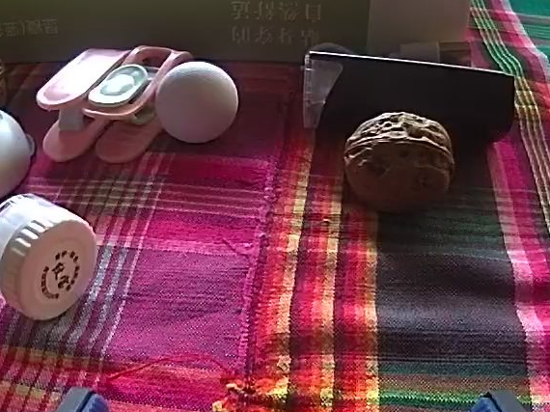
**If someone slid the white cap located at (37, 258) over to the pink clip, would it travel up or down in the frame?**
Up.

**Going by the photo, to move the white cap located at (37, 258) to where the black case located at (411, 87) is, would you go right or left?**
Right.

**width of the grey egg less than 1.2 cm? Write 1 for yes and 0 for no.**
0

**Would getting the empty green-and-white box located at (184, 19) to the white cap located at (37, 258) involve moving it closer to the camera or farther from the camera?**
Closer.

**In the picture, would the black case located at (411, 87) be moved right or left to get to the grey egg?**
Left.

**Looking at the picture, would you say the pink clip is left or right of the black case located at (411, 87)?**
Left.

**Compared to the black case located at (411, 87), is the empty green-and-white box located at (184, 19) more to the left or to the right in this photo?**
Left.

